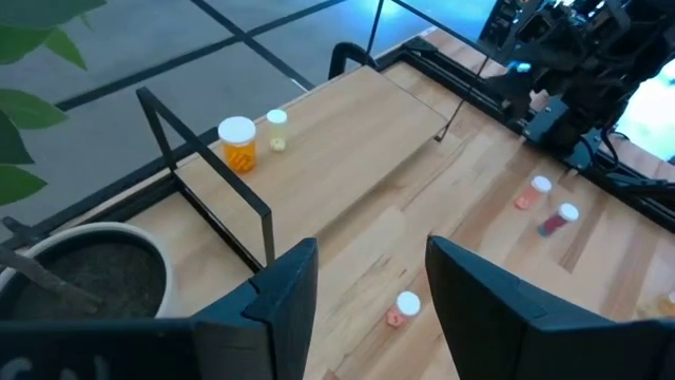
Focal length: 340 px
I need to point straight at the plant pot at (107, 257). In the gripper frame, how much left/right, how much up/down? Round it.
left by 22 cm; down by 10 cm
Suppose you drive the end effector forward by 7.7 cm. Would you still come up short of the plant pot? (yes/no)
yes
